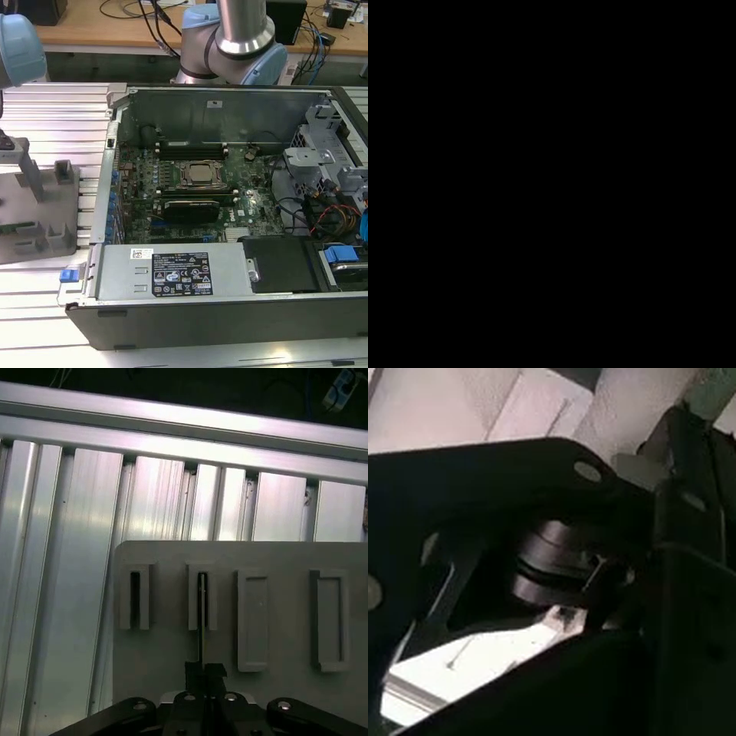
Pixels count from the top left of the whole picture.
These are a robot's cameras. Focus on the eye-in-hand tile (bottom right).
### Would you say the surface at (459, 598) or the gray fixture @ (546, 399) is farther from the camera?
It would be the gray fixture @ (546, 399).

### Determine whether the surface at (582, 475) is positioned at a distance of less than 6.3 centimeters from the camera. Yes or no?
no

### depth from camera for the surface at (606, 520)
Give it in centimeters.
Roughly 11.4 centimeters from the viewpoint.

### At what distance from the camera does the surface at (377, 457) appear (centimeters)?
Its depth is about 9.8 centimeters.

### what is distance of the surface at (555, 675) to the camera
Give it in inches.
Maybe 3.2 inches.

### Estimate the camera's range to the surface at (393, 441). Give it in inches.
Roughly 7.4 inches from the viewpoint.

